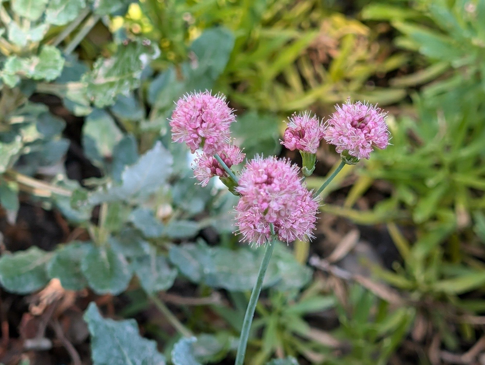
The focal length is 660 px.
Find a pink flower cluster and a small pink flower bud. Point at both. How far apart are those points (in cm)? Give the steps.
Pink flower cluster: pixel (272, 174), depth ≈ 21.4 cm
Small pink flower bud: pixel (214, 165), depth ≈ 23.0 cm
Difference in the image plane ≈ 2.0 cm
Depth difference = 23.0 − 21.4 = 1.6 cm
Total distance = √(difference in the image plane² + depth difference²) = √(2.0² + 1.6²) = 2.6 cm
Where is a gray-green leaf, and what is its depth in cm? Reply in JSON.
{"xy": [139, 177], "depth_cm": 33.5}
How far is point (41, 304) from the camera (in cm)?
39.6
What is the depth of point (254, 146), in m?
0.423
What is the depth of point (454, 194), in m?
0.499
